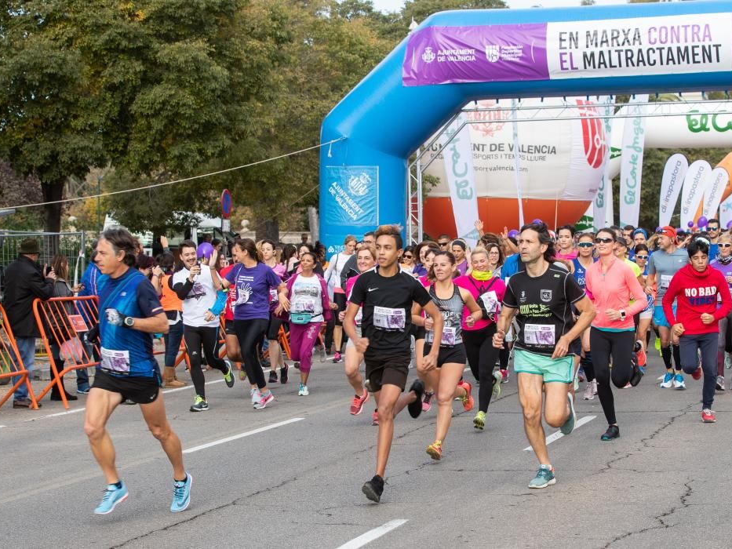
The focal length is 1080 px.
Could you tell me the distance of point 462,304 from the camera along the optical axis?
9.17m

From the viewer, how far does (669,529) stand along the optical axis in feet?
20.1

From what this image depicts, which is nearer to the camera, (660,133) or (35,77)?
(35,77)

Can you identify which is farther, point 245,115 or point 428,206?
point 428,206

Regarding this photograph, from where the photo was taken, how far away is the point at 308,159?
37087 millimetres

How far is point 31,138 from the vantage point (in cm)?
2388

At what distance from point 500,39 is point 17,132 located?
428 inches

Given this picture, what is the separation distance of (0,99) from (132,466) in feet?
54.0

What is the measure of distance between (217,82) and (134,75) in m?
1.90

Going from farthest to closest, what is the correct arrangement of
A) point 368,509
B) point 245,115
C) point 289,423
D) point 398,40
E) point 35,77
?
point 398,40 → point 245,115 → point 35,77 → point 289,423 → point 368,509

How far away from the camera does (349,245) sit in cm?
1680

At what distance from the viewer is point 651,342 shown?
1872 centimetres

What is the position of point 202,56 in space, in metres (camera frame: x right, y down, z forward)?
(-3.70, -4.93, 24.38)

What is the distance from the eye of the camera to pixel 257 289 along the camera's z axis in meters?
11.7

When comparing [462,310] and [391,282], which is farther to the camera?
[462,310]

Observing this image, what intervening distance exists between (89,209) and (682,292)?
53365 mm

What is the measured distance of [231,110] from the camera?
26.4m

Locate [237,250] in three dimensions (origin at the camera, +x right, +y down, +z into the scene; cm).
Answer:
(-142, -26, 1192)

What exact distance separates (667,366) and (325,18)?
29697 millimetres

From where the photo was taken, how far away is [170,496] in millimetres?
7335

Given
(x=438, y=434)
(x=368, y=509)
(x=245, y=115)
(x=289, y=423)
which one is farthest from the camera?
(x=245, y=115)

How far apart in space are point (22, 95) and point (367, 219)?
8.03 meters

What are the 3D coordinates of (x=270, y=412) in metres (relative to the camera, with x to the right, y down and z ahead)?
(-1.03, 1.48, 11.58)
